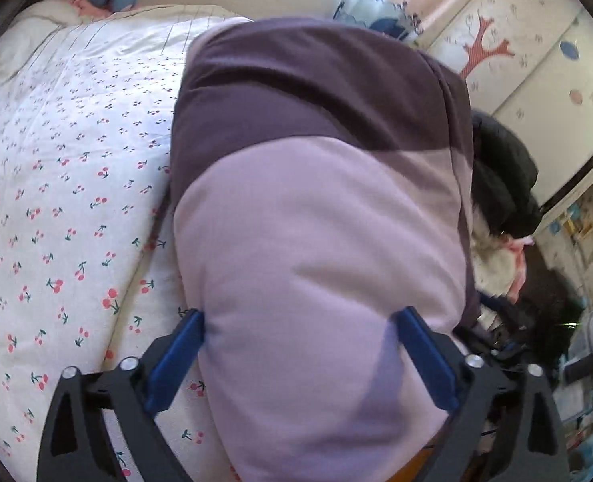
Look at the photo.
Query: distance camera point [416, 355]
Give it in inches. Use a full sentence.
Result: From where the picture was taken, point [416, 355] is about 3.5 in away.
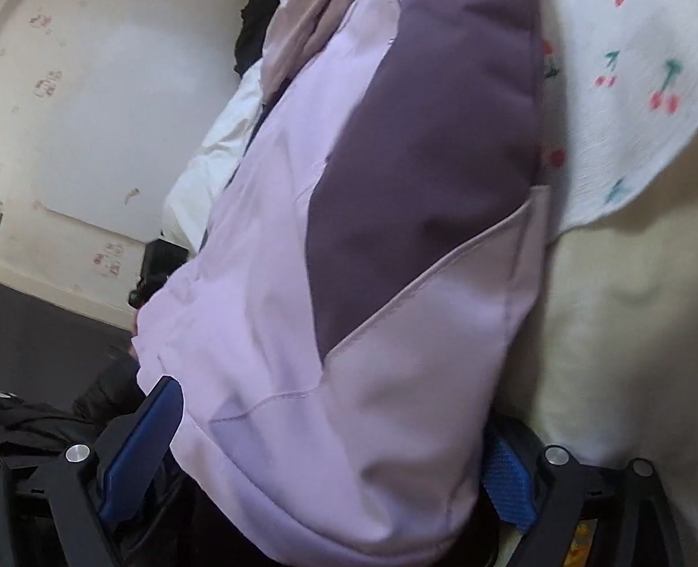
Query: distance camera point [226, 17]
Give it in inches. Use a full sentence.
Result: From where the picture was taken, point [226, 17] is about 39.3 in away.
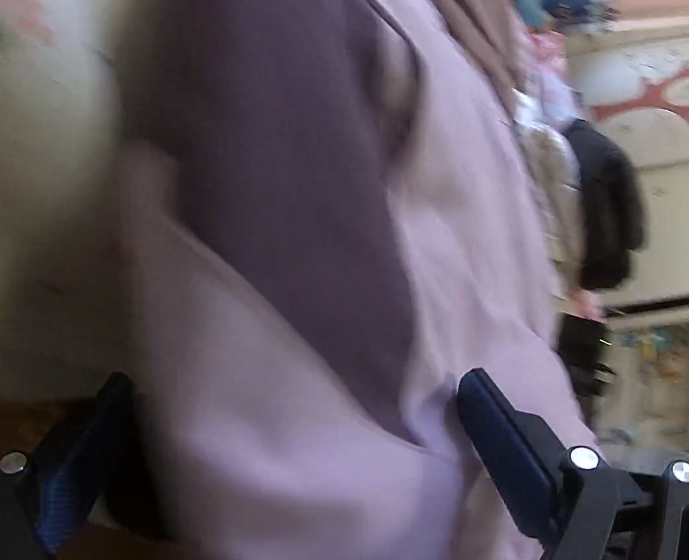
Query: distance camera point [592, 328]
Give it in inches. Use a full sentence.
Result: From where the picture was taken, point [592, 328] is about 24.1 in away.
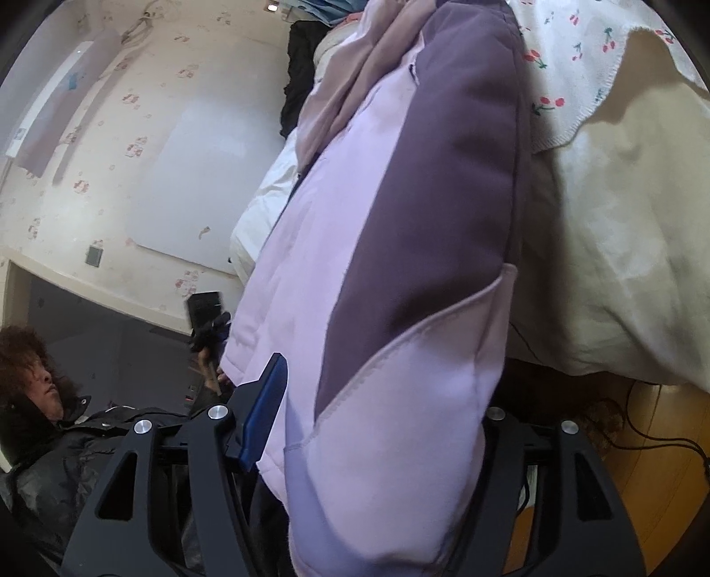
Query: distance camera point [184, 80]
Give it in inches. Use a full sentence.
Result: From where the picture was taken, point [184, 80] is about 35.0 in away.
